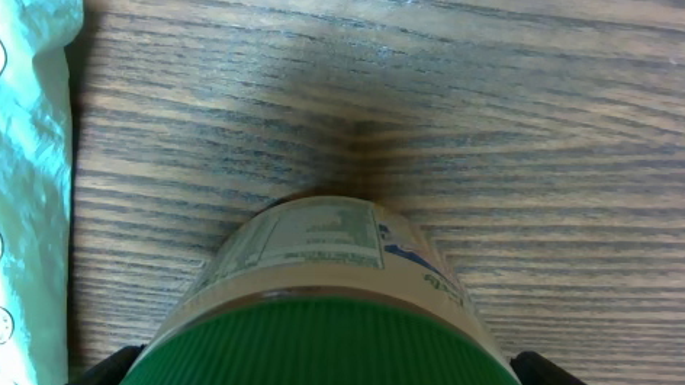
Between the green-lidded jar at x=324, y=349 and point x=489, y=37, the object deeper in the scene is point x=489, y=37.
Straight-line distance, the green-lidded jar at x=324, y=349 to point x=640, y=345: 112 mm.
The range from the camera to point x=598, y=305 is 126 mm.
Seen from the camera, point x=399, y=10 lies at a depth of 110 mm.
